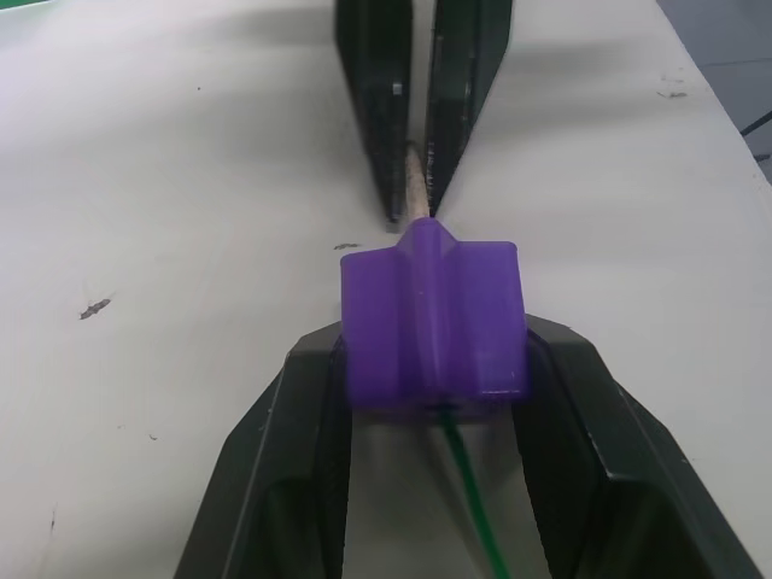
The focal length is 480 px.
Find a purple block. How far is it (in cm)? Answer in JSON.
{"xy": [436, 331], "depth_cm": 7.4}
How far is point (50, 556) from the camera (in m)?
0.088
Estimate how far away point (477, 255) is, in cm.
8.3
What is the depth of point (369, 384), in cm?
7.7
